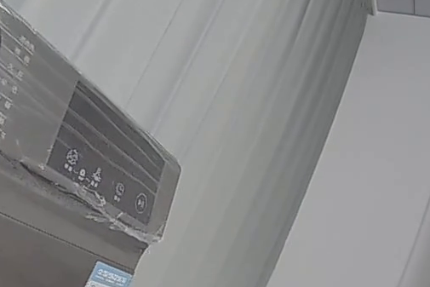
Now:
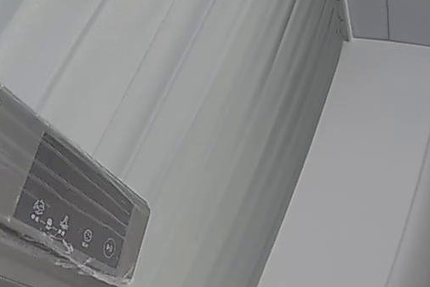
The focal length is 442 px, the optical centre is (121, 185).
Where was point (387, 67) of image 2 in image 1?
[411, 42]
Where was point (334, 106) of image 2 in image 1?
[358, 80]
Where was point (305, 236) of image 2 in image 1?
[326, 211]
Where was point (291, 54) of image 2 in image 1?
[315, 26]
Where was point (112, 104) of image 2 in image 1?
[136, 71]
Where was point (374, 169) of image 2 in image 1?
[397, 145]
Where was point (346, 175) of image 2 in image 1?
[370, 150]
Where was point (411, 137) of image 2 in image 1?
out of view
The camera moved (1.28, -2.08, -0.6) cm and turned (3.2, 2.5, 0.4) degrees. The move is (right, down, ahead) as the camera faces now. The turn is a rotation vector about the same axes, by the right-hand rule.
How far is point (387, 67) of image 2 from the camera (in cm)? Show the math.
Same point in image 1: (411, 42)
Lens distortion: too large to triangulate
Depth by eye ~ 274.5 cm
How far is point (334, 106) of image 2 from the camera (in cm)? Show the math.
Same point in image 1: (358, 80)
Lens distortion: too large to triangulate
Depth by eye ~ 278.4 cm
